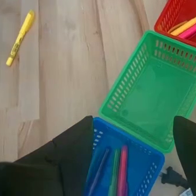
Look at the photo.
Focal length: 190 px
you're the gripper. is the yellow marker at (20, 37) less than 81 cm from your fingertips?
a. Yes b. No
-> a
